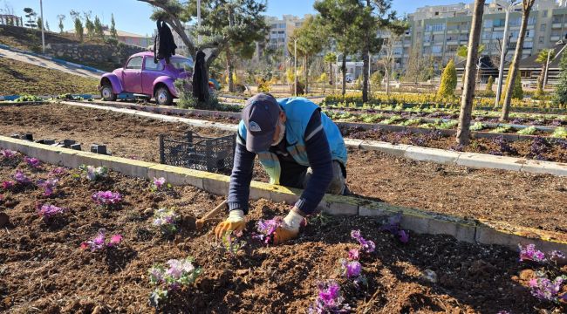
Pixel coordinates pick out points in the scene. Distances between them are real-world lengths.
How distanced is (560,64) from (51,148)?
2004 cm

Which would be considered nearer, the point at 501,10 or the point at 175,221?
the point at 175,221

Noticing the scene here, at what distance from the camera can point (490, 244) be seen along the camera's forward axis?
2.19 metres

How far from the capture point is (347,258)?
2.03m

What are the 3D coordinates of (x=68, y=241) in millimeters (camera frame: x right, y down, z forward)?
(-1463, 573, 2562)

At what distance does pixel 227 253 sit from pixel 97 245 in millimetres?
846

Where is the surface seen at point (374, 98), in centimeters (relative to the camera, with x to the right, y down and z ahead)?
(449, -290, 1856)

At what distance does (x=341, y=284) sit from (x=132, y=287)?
1109 mm

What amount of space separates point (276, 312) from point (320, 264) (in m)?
0.39

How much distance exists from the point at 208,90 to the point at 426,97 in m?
11.4

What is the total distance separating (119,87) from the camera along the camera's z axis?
39.9 ft

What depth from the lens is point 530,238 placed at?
6.79ft

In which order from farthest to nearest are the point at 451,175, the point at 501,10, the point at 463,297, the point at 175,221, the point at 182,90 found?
the point at 501,10, the point at 182,90, the point at 451,175, the point at 175,221, the point at 463,297

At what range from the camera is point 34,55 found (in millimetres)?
23953

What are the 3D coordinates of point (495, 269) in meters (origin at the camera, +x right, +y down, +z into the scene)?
(1.11, 0.58, 1.96)

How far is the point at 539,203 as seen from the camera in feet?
11.0

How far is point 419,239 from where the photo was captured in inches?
92.0

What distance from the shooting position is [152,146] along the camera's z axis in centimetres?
581

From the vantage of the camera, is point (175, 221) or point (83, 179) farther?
point (83, 179)

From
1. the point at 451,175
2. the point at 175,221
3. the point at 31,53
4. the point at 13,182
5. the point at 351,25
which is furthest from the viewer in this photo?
the point at 31,53

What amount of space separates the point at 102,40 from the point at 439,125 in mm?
34673

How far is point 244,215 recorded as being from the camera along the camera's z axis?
97.1 inches
